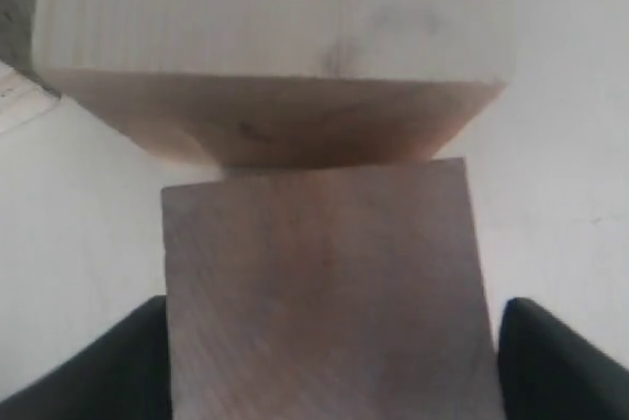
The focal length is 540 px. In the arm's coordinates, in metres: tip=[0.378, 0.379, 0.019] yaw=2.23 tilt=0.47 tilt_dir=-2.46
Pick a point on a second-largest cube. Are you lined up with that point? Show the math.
Second-largest cube: pixel (325, 318)
Where the gripper would land: (337, 328)
Gap right in the image ≈ -0.002 m
Gap up in the image ≈ 0.005 m
Image right, in the arm's axes = (cos(yaw), sin(yaw)) = (cos(2.23), sin(2.23)) = (-0.612, 0.790)
Image up, in the arm's axes = (-sin(yaw), cos(yaw)) = (-0.790, -0.612)
Move = gap right × image right + gap up × image up = -0.002 × (-0.612, 0.790) + 0.005 × (-0.790, -0.612) = (-0.003, -0.005) m
Target = tip + move = (0.378, 0.379) + (-0.003, -0.005) = (0.375, 0.374) m
Distance to move = √((-0.003)² + (-0.005)²) = 0.006 m
Lined up (within 0.02 m)? 0.006 < 0.02, so yes
